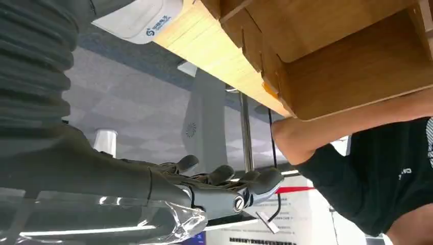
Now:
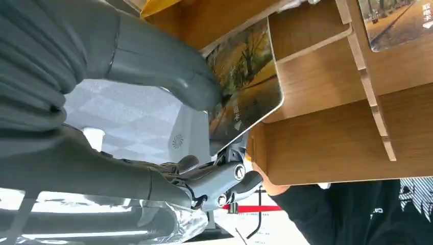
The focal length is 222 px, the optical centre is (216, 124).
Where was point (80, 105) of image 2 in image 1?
[91, 108]
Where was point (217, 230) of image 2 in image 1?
[240, 213]
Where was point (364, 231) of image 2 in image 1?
[393, 193]
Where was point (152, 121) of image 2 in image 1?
[163, 116]
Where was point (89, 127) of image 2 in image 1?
[102, 128]
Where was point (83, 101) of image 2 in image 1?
[94, 103]
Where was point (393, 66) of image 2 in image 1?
out of view
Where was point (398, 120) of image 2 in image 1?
out of view
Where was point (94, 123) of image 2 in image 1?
[107, 124]
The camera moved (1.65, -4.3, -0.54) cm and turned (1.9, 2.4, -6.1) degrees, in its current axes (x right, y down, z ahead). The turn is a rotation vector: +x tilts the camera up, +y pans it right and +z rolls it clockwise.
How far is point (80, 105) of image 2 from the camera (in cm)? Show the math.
Same point in image 1: (91, 108)
Lens distortion: small
Without the rotation = (91, 108) rotated by (-1.9, -2.4, 6.1) degrees = (81, 101)
Shift in y = 101 - 105 = -4 px, too small to triangulate
Depth by eye ≈ 214.4 cm
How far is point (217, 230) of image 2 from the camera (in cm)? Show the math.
Same point in image 1: (240, 213)
Lens distortion: small
Without the rotation = (240, 213) rotated by (-1.9, -2.4, 6.1) degrees = (221, 223)
Shift in y = 223 - 230 = -7 px, too small to triangulate
Depth by eye ≈ 122.2 cm
